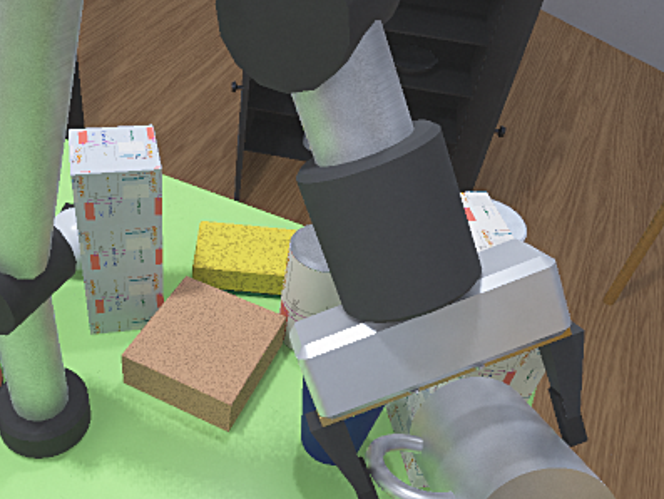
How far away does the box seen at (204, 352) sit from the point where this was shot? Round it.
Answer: about 63 cm
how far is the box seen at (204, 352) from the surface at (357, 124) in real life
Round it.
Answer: about 37 cm
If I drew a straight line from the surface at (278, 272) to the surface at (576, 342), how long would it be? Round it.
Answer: about 40 cm
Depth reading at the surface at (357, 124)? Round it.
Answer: about 31 cm
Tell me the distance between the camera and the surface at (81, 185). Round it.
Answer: about 56 cm
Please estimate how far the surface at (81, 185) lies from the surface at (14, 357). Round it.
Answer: about 15 cm
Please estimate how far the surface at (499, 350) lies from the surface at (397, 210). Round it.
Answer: about 9 cm
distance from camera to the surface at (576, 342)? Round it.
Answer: about 37 cm
